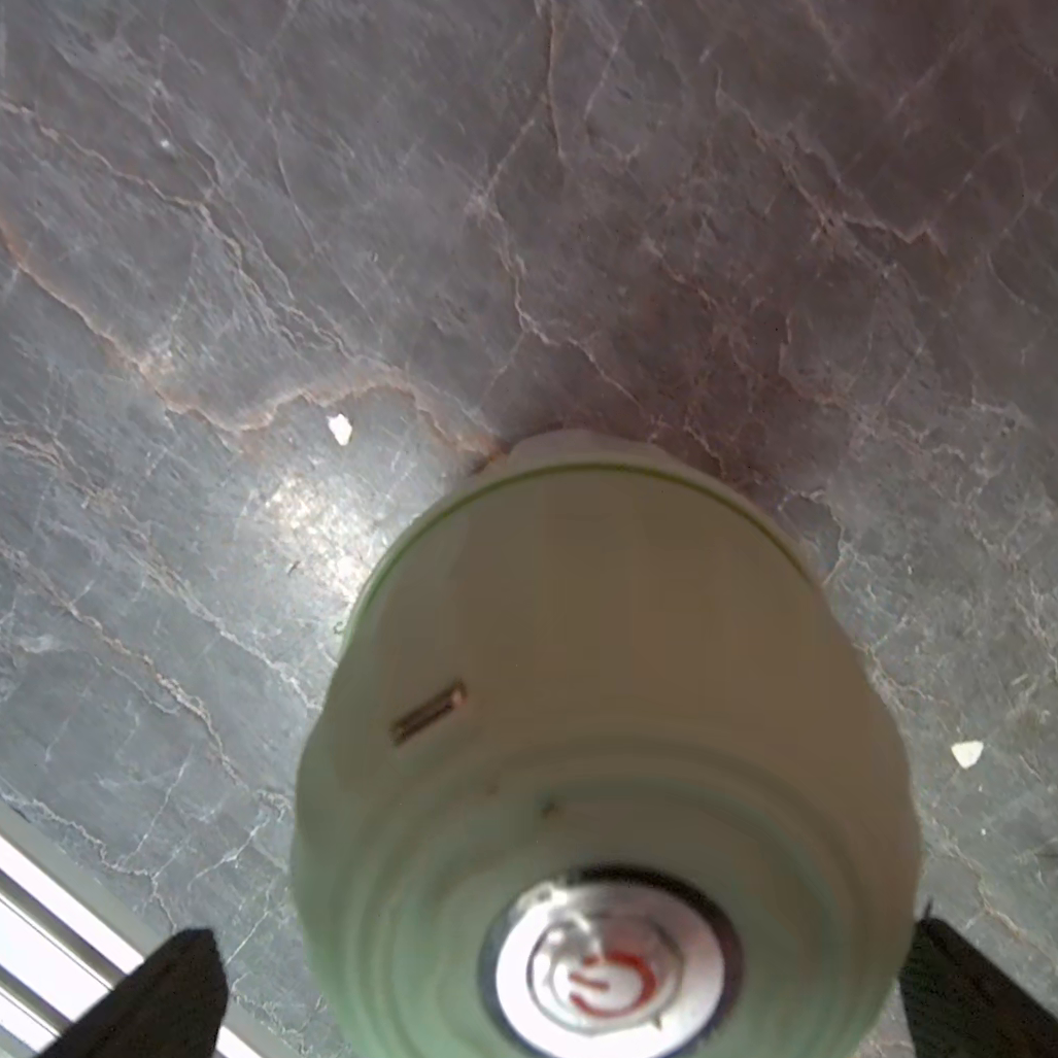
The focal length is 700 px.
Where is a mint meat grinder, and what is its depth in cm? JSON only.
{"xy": [595, 703], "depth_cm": 7.1}
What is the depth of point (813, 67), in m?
0.147
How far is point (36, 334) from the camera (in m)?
0.164
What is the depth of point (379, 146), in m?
0.152
